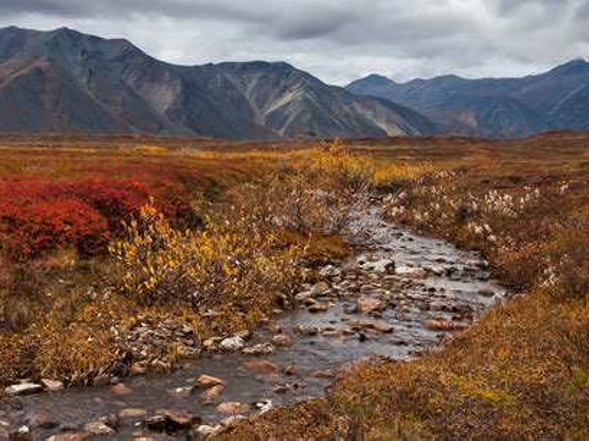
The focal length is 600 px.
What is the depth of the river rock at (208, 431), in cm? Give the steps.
Edges: (194, 431), (219, 428)
True size ~ 39.3 cm
Apparent size = sqrt((219 - 194)**2 + (431 - 428)**2) = 25 px
Distance = focal length * true size / apparent size = 600 * 39.3 / 25 = 943.2 cm
